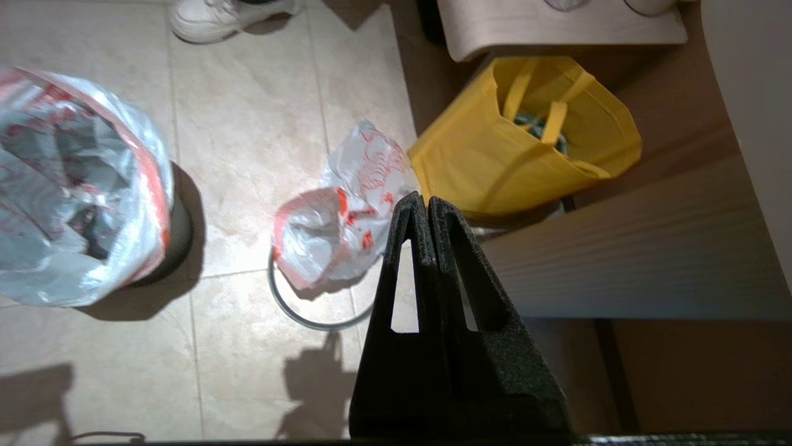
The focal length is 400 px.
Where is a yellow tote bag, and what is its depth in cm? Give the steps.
Location: (493, 169)
Edge pixels: (492, 62), (545, 202)
Apparent size = sqrt((545 - 492)^2 + (202 - 62)^2) = 150 px
Actual size: about 25.5 cm
Depth = focal length * actual size / apparent size = 400 * 25.5 / 150 = 68.0 cm
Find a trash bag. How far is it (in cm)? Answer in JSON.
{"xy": [86, 175], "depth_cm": 66.9}
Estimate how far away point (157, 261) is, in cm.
52.2
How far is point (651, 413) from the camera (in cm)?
85.2
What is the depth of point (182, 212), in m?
0.724
